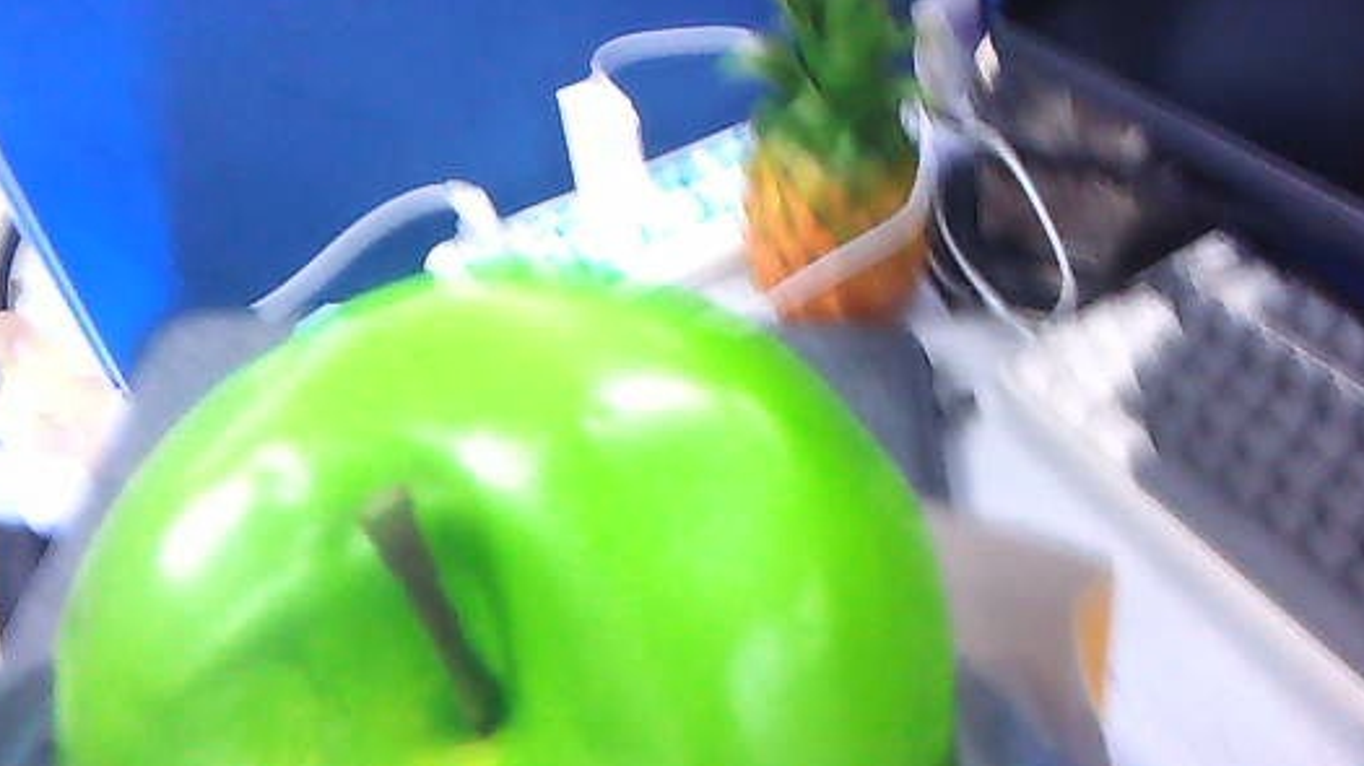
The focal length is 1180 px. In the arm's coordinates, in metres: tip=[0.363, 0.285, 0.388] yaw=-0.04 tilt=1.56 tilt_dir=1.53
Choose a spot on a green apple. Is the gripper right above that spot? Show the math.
Green apple: at (510, 603)
Going straight down, the gripper lands at: (504, 679)
Error right in the picture ≈ 0.004 m
Error up in the picture ≈ -0.006 m (as if seen from straight overhead; perspective puts the point's pixel above the landing spot)
Picture right, in the arm's axes = (cos(yaw), sin(yaw)) = (cos(-0.04), sin(-0.04)) = (0.999, -0.040)
Picture up, in the arm's axes = (-sin(yaw), cos(yaw)) = (0.040, 0.999)
Move = error right × picture right + error up × picture up = 0.004 × (0.999, -0.040) + (-0.006) × (0.040, 0.999) = (0.004, -0.006) m
Goal = tip + move = (0.363, 0.285) + (0.004, -0.006) = (0.367, 0.279) m
Length of the move = √(0.004² + (-0.006)²) = 0.007 m
Lined up (within 0.02 m)? 0.007 < 0.02, so yes
